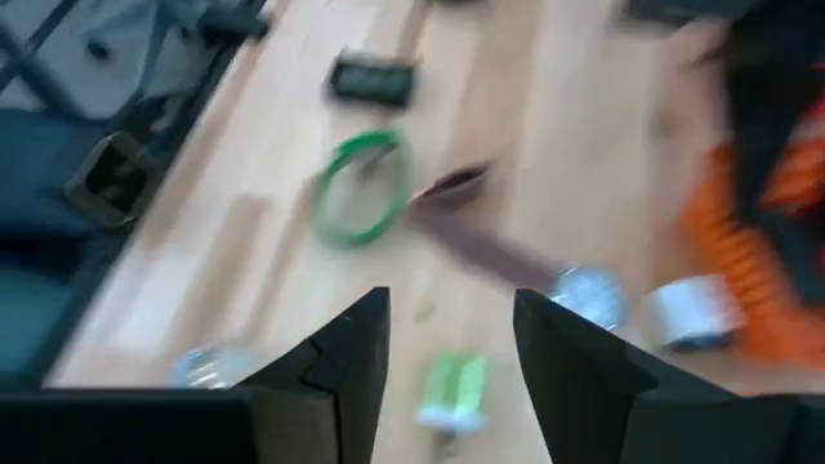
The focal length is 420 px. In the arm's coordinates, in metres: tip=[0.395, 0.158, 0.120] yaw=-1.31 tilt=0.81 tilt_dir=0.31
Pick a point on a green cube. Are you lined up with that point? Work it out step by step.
Green cube: pixel (451, 387)
Going straight down, the gripper lands at: (446, 366)
Gap right in the image ≈ 0.003 m
Gap up in the image ≈ -0.010 m
Image right, in the arm's axes = (cos(yaw), sin(yaw)) = (cos(-1.31), sin(-1.31)) = (0.258, -0.966)
Image up, in the arm's axes = (-sin(yaw), cos(yaw)) = (0.966, 0.258)
Move = gap right × image right + gap up × image up = 0.003 × (0.258, -0.966) + (-0.010) × (0.966, 0.258) = (-0.009, -0.005) m
Target = tip + move = (0.395, 0.158) + (-0.009, -0.005) = (0.386, 0.153) m
Length of the move = √((-0.009)² + (-0.005)²) = 0.010 m
Lined up (within 0.02 m)? 0.010 < 0.02, so yes
